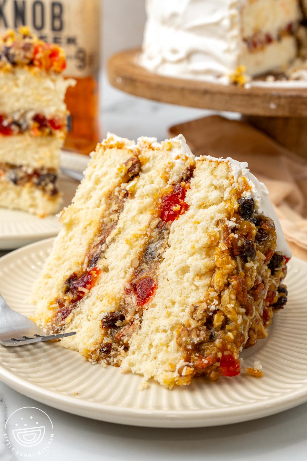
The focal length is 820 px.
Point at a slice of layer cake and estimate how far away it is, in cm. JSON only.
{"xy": [164, 261], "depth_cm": 36.6}
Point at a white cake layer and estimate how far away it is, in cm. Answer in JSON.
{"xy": [182, 275], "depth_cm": 35.9}
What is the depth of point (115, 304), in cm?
36.8
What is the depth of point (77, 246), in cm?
39.3
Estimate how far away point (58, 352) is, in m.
0.362
